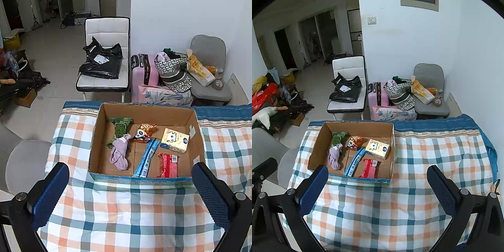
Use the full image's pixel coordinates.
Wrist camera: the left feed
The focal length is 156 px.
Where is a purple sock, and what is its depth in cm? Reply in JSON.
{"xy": [119, 155], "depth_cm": 47.3}
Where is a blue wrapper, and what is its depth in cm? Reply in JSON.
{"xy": [146, 162], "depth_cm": 49.7}
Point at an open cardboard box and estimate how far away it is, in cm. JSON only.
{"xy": [193, 120], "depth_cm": 53.1}
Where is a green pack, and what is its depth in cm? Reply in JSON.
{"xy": [119, 126], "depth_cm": 54.3}
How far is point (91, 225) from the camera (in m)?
0.376
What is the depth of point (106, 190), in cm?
43.6
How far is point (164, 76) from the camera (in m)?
1.218
